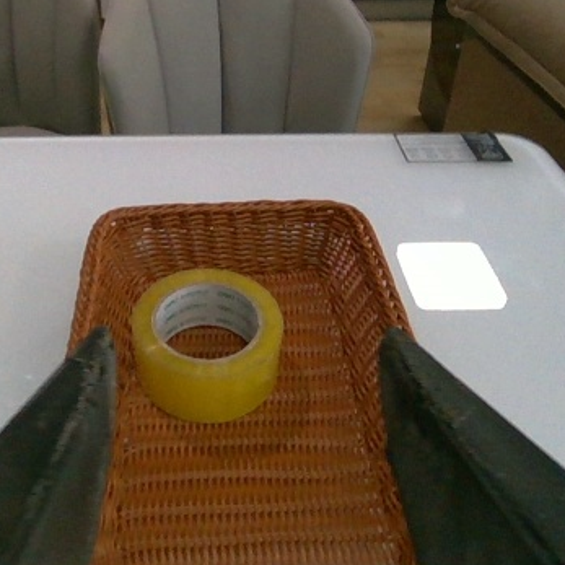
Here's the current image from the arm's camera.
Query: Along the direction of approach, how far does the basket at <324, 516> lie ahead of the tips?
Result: 17.8 cm
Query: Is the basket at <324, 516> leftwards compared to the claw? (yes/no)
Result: no
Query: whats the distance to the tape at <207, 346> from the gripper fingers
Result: 43.6 cm
